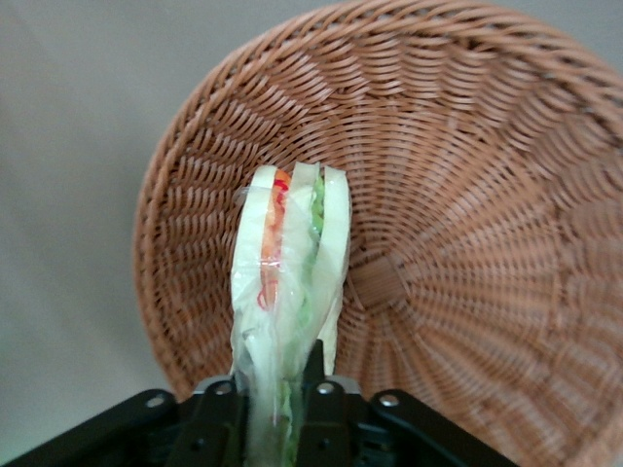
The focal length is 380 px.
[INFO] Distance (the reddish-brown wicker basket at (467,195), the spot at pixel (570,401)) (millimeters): 125
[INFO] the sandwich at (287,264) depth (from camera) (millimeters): 145
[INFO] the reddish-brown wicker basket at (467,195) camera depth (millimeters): 221
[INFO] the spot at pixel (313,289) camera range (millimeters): 146
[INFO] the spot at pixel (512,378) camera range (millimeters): 228
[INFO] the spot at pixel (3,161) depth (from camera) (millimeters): 310
